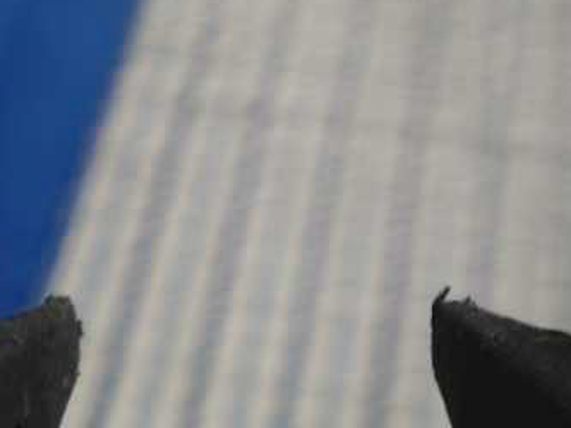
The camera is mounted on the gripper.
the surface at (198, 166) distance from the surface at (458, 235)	8.6 centimetres
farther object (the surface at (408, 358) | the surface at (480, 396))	the surface at (408, 358)
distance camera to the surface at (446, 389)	15.7 centimetres
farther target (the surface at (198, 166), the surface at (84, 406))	the surface at (198, 166)
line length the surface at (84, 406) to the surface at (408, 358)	9.4 centimetres
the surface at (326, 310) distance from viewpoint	32.4 centimetres
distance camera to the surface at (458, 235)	34.0 centimetres
